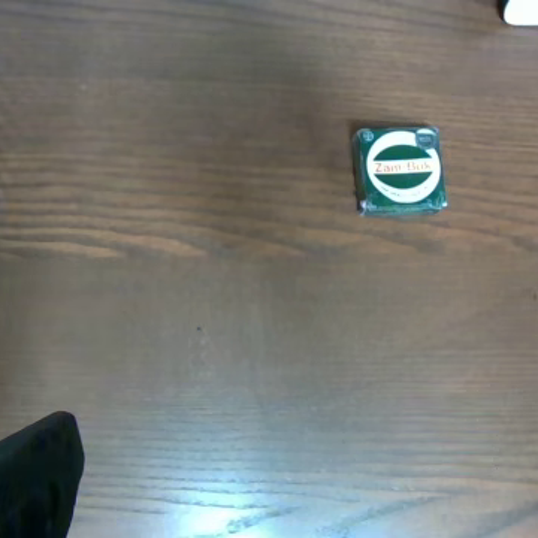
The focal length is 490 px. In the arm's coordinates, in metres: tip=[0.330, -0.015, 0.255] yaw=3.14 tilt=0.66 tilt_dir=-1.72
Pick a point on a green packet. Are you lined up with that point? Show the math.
Green packet: pixel (399, 169)
Spot straight below the gripper: (269, 385)
Error right in the image ≈ 0.092 m
Error up in the image ≈ 0.158 m
Image right, in the arm's axes = (cos(yaw), sin(yaw)) = (cos(3.14), sin(3.14)) = (-1.000, 0.002)
Image up, in the arm's axes = (-sin(yaw), cos(yaw)) = (-0.002, -1.000)
Move = error right × image right + error up × image up = 0.092 × (-1.000, 0.002) + 0.158 × (-0.002, -1.000) = (-0.092, -0.158) m
Goal = tip + move = (0.330, -0.015) + (-0.092, -0.158) = (0.238, -0.173) m
Length of the move = √((-0.092)² + (-0.158)²) = 0.183 m
Lined up (within 0.02 m)? 0.183 ≥ 0.02, so no
